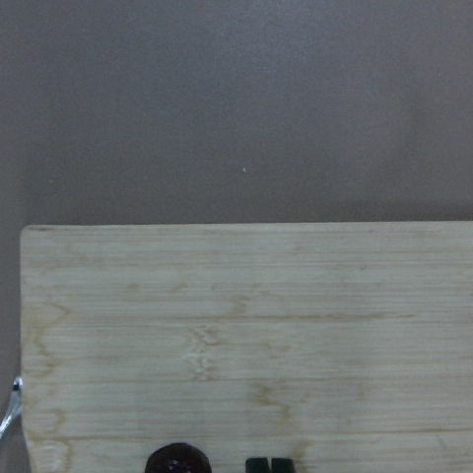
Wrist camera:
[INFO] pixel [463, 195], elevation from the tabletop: 0.000 m
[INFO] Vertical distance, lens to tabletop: 0.203 m
